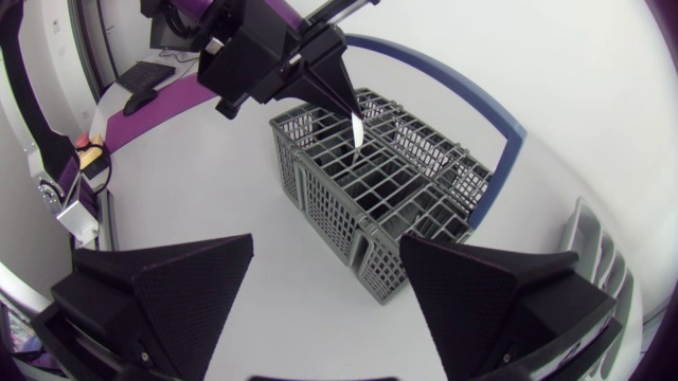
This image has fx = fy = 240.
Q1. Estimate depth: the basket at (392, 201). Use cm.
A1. approximately 19.3cm

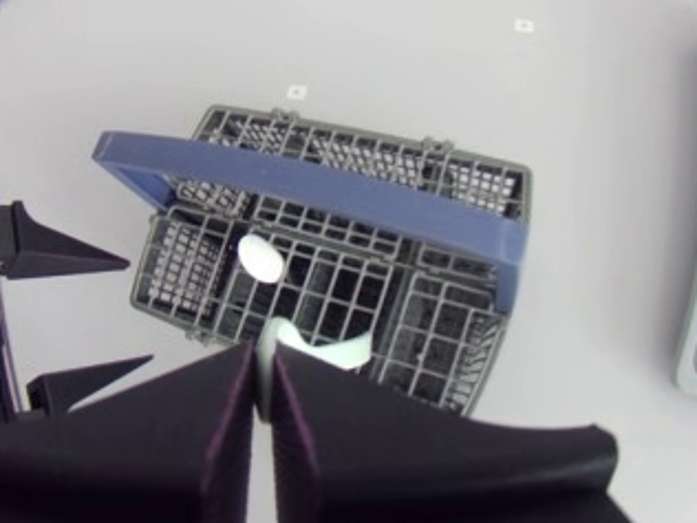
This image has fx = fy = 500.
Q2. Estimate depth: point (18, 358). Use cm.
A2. approximately 44.1cm

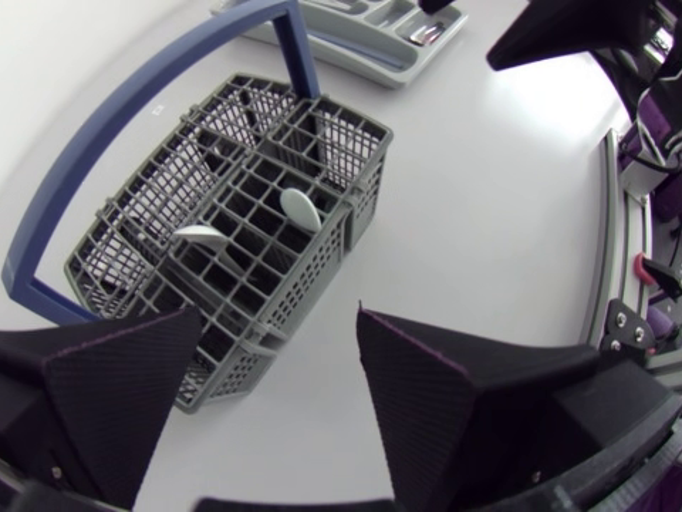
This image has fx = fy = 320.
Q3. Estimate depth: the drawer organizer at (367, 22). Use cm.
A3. approximately 39.2cm

